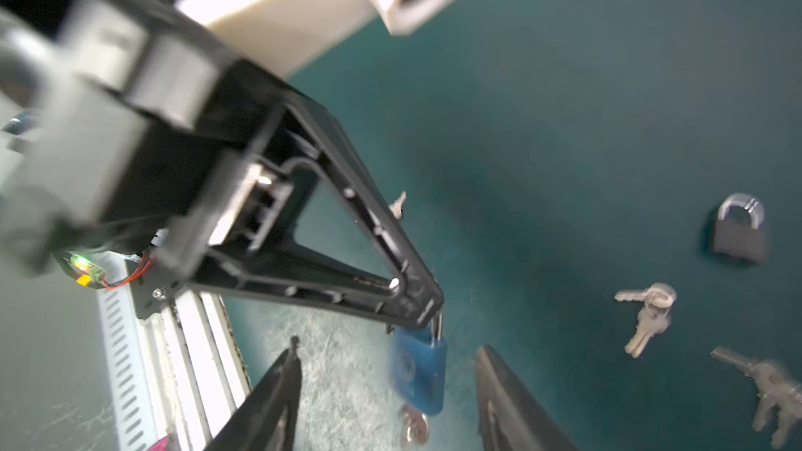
- Which way must the blue padlock @ (419, 370) move to reach the black padlock @ (737, 231), left or right?
= right
- With a forward move of 200 mm, do the fingertips end up beyond where they'd be level with the black padlock @ (737, 231)? Reply YES or NO.
= YES
- Which direction in the image, down or up, should the blue padlock @ (419, 370) be moved toward the black padlock @ (737, 231)?
= up
- Is the blue padlock @ (419, 370) at a larger or smaller distance from the camera than the black padlock @ (737, 231)? Say farther or closer.
= closer
